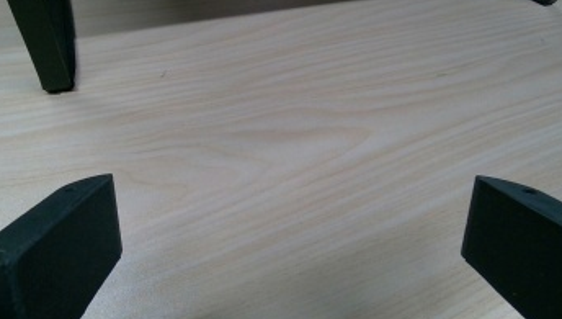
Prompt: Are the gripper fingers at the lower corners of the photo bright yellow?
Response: No, they are black.

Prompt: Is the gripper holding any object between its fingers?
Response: No, there is nothing between the gripper's fingers.

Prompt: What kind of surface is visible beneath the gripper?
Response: The surface is smooth and pale, with a light wood-grain pattern.

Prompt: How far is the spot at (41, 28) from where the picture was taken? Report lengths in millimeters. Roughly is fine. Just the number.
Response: 207

